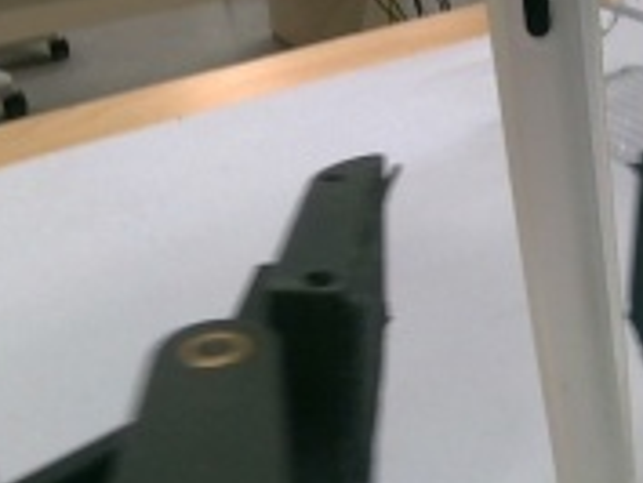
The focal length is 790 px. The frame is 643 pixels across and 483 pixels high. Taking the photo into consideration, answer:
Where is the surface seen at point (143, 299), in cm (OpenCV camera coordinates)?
(-6.3, 2.0, 30.1)

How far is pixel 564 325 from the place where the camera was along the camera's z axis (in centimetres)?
10.1

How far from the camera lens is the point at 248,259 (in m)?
0.315

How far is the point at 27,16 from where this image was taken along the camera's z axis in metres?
1.376

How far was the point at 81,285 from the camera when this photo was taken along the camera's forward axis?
31.1cm

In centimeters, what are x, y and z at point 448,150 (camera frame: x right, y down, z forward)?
(6.2, -4.4, 37.4)

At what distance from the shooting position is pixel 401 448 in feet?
0.762

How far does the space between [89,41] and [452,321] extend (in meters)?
2.186

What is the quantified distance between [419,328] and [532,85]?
0.629 ft

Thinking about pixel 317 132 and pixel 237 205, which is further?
pixel 317 132

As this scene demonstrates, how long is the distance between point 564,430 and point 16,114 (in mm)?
1914

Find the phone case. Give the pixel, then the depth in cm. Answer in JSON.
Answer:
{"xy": [561, 266], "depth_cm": 9.8}

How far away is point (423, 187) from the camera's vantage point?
34.9 cm

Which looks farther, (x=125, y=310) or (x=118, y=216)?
(x=118, y=216)

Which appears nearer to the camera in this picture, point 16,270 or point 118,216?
point 16,270

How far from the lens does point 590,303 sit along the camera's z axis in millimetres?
99

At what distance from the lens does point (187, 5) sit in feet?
4.890

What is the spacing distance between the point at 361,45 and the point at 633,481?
459 mm
